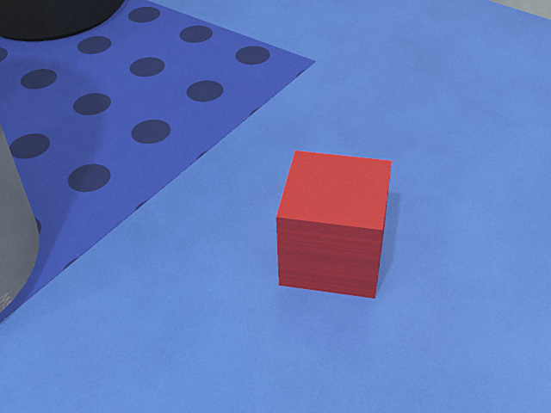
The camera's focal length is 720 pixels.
The spot at pixel x=345, y=281 and the block at x=332, y=223 sit about one inch from each other.
The spot at pixel x=373, y=149 appears at a camera distance of eleven inches.
The camera is separated from the block at x=332, y=223 by eight inches.
